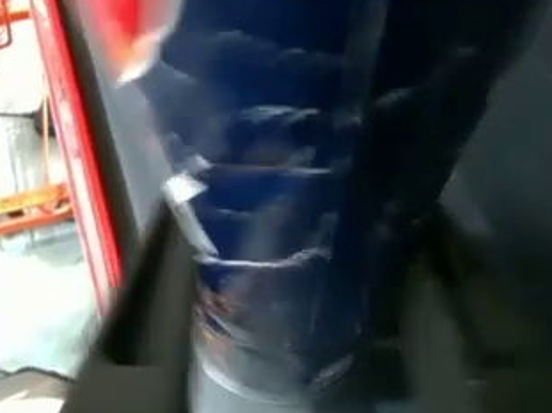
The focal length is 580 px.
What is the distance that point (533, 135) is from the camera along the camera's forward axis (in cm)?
24.1

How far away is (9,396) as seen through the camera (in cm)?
80.3

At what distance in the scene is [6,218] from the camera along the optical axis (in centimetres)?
120.7

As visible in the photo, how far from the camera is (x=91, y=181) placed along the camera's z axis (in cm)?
23.8

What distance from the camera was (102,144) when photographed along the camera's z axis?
24.6 cm

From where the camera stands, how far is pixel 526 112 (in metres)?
0.25

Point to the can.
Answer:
[311,156]

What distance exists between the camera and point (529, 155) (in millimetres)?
237

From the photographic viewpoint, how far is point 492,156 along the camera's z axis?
237mm
